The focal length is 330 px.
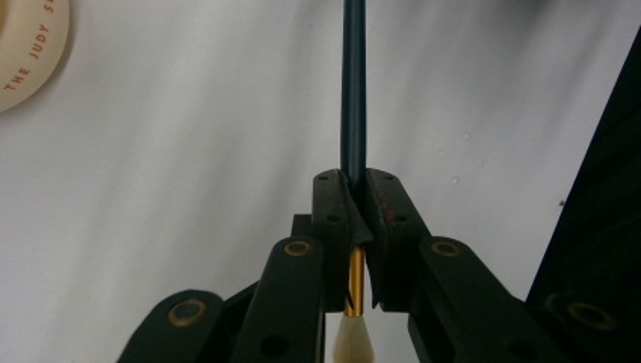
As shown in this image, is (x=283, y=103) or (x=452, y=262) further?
(x=283, y=103)

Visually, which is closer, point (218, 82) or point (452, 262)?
point (452, 262)

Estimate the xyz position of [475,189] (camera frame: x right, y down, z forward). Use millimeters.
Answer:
(78, 4, 162)

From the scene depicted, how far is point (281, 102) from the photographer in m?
0.161

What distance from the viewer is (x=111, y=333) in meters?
0.169

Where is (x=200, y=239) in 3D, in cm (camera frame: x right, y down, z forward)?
(-6.0, 3.0, 16.6)

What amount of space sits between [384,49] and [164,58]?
108mm

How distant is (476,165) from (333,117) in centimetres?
7.5

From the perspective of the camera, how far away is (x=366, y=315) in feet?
0.548

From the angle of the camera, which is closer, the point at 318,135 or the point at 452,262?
the point at 452,262

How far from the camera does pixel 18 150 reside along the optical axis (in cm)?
16.4

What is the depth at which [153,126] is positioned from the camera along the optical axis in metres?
0.162

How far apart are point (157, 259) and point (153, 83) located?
8.8 centimetres

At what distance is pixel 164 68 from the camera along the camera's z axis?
0.526ft

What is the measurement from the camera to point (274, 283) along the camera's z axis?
0.061m

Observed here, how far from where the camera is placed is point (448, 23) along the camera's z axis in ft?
0.519

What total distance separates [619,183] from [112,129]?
0.281 meters

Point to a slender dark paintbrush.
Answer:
(353, 91)
